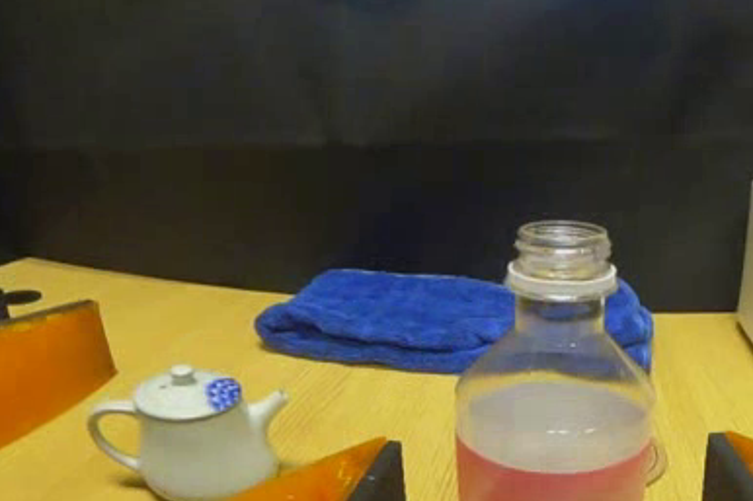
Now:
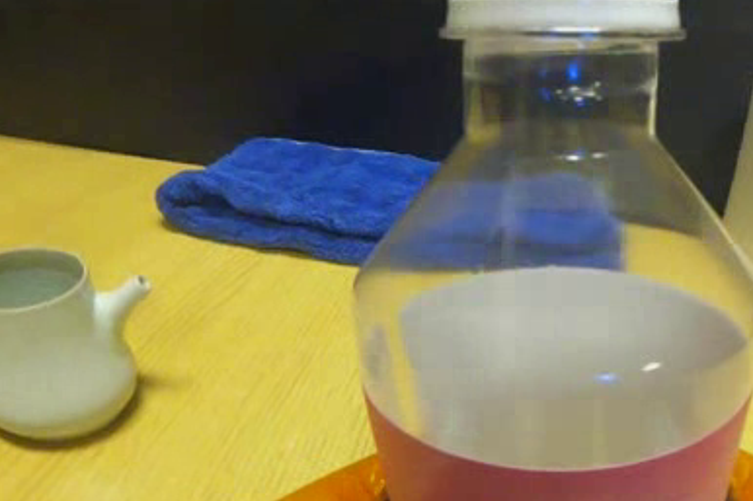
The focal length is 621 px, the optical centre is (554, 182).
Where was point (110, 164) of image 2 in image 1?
[204, 295]
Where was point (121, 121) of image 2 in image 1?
[203, 253]
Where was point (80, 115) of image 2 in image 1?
[167, 247]
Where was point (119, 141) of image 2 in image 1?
[206, 272]
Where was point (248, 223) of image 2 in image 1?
[336, 343]
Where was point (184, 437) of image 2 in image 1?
out of view
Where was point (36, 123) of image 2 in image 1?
[123, 253]
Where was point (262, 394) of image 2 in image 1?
hidden
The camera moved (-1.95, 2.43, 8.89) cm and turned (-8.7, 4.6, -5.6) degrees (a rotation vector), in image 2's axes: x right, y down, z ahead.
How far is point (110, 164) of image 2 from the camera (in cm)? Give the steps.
In image 1: (204, 295)
Lens distortion: too large to triangulate
Estimated depth: about 47.4 cm
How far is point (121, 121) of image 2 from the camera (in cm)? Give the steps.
In image 1: (203, 253)
Lens distortion: too large to triangulate
Estimated depth: about 48.8 cm
